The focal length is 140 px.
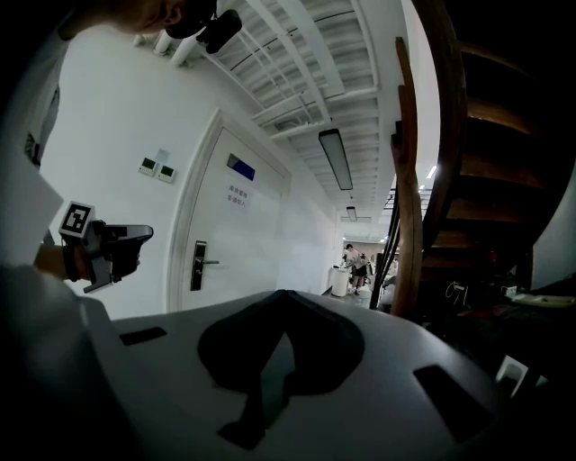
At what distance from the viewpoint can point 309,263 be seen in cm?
234.2

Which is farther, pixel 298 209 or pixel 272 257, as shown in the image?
pixel 298 209

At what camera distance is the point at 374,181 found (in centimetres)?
218.4

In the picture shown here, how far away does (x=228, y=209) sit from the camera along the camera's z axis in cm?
97.7

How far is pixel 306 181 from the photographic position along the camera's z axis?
2.130 meters

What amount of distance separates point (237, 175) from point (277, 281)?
1229 millimetres

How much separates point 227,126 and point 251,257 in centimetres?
113.5

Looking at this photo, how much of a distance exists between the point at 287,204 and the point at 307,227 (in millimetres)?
695

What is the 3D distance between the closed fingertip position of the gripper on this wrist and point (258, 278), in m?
1.290

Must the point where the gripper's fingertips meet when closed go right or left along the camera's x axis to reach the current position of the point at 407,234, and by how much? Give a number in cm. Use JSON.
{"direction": "right", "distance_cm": 90.1}

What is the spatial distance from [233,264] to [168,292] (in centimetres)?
51.1

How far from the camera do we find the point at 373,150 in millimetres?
1502

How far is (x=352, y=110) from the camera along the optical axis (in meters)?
1.046

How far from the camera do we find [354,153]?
1659 millimetres

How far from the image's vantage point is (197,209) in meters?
0.774

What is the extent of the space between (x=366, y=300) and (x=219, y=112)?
4431mm

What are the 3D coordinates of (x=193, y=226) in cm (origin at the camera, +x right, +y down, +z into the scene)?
(-58.9, 0.3, 75.9)

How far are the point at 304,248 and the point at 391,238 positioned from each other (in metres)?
1.280

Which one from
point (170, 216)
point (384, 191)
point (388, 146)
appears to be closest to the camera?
point (170, 216)

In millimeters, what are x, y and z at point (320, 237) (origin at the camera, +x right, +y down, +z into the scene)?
(713, 239, 2811)

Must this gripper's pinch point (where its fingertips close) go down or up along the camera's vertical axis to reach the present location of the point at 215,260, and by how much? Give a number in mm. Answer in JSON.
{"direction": "down", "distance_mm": 197}

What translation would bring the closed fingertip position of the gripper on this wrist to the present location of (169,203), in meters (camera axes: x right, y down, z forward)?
(-0.661, -0.183, 0.517)

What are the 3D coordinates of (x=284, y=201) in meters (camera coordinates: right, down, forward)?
(-0.028, -0.298, 1.612)

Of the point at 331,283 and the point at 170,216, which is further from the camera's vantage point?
the point at 331,283

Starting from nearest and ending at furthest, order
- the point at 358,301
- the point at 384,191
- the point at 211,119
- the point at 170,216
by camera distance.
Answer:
1. the point at 170,216
2. the point at 211,119
3. the point at 384,191
4. the point at 358,301

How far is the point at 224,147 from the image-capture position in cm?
89.7

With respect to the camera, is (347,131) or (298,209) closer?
(347,131)
